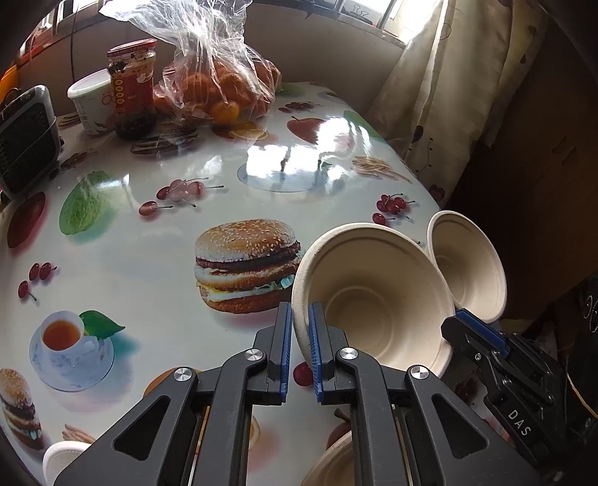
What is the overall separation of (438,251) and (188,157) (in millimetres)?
309

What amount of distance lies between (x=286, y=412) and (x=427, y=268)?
0.154 m

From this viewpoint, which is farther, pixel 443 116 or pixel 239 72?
pixel 443 116

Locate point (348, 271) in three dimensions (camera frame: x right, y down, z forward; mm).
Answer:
(40, 16, 176)

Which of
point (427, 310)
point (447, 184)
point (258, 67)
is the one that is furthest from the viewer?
point (447, 184)

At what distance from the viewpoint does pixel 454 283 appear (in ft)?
0.741

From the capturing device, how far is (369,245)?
0.563ft

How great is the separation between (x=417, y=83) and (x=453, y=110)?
174mm

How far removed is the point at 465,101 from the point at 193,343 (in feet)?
1.919

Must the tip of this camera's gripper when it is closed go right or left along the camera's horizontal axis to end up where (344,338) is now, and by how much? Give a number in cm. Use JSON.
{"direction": "right", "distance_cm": 2.1}

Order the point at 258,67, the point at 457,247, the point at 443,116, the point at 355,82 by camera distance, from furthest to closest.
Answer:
the point at 355,82 → the point at 443,116 → the point at 258,67 → the point at 457,247

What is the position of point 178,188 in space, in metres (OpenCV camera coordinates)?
(-0.119, -0.063, 0.201)

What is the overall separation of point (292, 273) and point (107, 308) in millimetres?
156

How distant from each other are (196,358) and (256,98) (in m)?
0.310

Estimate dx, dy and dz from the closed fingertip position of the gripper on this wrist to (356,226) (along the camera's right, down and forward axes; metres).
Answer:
(0.043, -0.052, 0.032)

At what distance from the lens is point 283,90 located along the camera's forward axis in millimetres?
392

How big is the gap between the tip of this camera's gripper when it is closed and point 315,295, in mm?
28

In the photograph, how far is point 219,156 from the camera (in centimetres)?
23.9

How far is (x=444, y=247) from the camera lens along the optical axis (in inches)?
9.13

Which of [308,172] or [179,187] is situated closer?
[179,187]

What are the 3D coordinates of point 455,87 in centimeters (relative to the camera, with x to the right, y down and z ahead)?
(32.2, -33.2, 29.2)

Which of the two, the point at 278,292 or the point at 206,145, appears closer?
the point at 278,292

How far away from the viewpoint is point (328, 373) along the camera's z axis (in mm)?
72

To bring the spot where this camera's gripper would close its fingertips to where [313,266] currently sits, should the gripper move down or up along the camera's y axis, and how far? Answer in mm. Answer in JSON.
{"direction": "up", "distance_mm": 25}

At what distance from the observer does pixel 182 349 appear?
0.134 m

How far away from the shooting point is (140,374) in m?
0.114

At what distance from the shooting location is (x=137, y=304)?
5.45 inches
